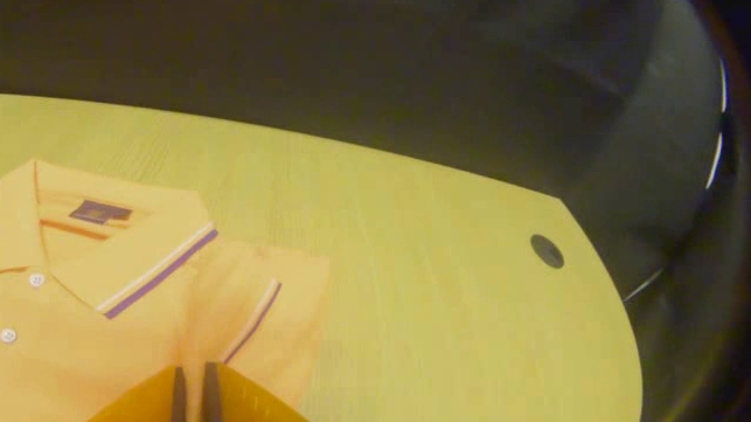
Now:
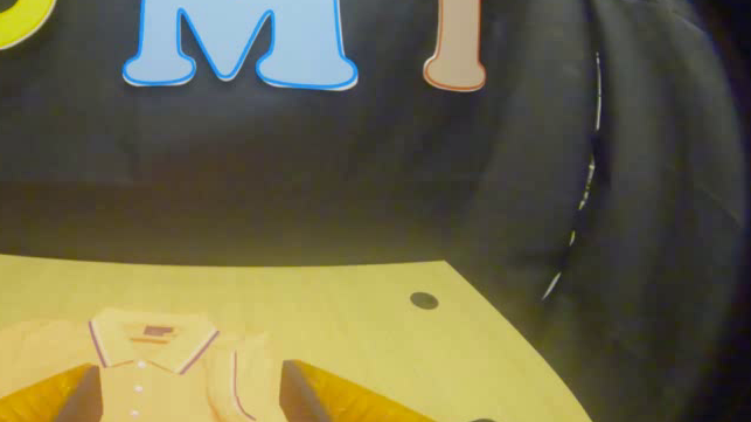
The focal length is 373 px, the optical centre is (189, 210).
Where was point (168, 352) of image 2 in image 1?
[99, 261]
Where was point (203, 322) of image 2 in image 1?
[192, 208]
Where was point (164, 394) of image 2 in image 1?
[49, 352]
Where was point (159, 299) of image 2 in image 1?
[129, 161]
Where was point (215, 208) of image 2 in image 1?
[253, 25]
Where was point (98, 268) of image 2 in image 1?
[60, 111]
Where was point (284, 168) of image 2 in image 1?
out of view
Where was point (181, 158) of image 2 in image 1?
out of view
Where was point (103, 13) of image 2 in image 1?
out of view
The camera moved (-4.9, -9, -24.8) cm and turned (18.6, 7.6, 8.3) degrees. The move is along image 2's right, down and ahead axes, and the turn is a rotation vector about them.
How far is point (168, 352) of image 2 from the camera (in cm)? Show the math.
In image 1: (99, 261)
Lens distortion: too large to triangulate
Depth by eye ~ 43.9 cm
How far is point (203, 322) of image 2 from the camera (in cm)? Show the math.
In image 1: (192, 208)
Lens distortion: too large to triangulate
Depth by eye ~ 50.1 cm
